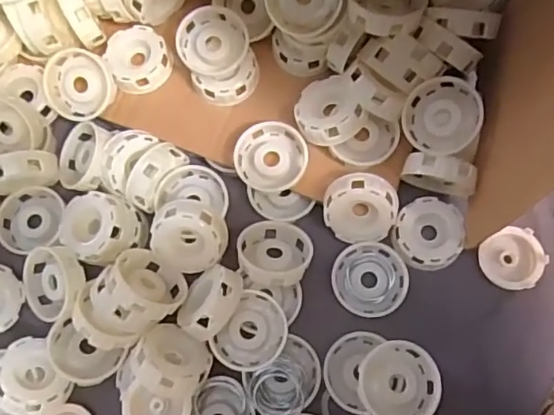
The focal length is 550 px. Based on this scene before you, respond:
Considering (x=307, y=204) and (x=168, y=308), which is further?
(x=307, y=204)

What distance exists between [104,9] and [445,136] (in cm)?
32.0

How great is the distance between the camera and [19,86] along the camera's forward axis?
0.507 meters

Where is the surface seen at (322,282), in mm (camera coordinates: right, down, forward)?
(38, 63, 458)

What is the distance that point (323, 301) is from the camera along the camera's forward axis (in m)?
0.455

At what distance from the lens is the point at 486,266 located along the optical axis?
1.491 feet

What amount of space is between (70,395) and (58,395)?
0.050 feet

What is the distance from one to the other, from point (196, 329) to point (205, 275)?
48 mm

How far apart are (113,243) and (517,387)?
344 mm

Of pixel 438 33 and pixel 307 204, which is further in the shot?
pixel 307 204

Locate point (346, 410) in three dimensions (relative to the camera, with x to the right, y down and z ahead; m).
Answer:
(0.055, 0.160, 0.431)

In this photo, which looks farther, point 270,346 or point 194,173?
point 194,173

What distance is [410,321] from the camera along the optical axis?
0.447 meters

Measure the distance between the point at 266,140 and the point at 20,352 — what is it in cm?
26.6

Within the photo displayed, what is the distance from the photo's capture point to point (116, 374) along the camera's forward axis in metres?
0.437

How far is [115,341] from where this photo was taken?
0.427 m

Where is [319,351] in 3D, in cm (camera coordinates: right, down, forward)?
(3.5, 11.7, 44.1)

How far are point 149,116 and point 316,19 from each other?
17.6 centimetres

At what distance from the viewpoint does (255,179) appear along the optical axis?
478 millimetres

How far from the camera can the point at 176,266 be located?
0.450m

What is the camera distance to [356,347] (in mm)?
445
